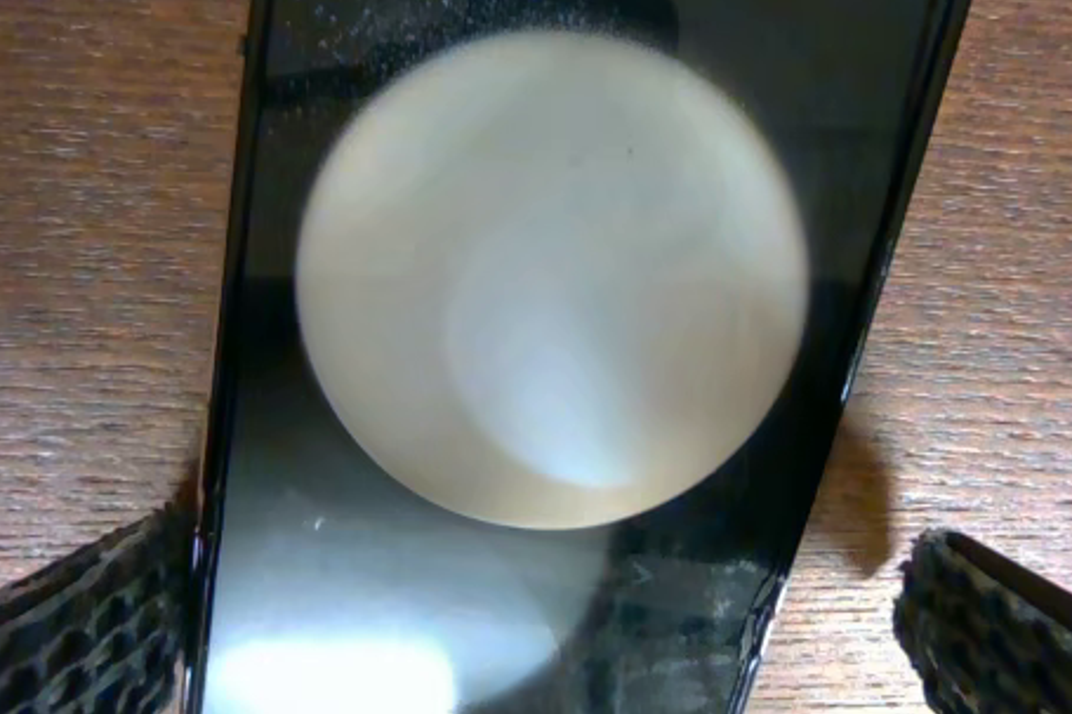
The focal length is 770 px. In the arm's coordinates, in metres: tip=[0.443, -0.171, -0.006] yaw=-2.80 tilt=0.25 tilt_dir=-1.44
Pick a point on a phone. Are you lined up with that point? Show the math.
Phone: at (389, 609)
Spot straight below the gripper: (558, 557)
Gap right in the picture ≈ -0.021 m
Gap up in the picture ≈ -0.006 m
Picture right, in the arm's axes = (cos(yaw), sin(yaw)) = (cos(-2.80), sin(-2.80)) = (-0.942, -0.335)
Picture up, in the arm's axes = (-sin(yaw), cos(yaw)) = (0.335, -0.942)
Move = gap right · picture right + gap up · picture up = -0.021 · (-0.942, -0.335) + (-0.006) · (0.335, -0.942) = (0.018, 0.013) m
New position = tip + move = (0.443, -0.171) + (0.018, 0.013) = (0.461, -0.158) m
Length of the move = √(0.018² + 0.013²) = 0.022 m
Lined up (within 0.02 m)? 0.022 ≥ 0.02, so no
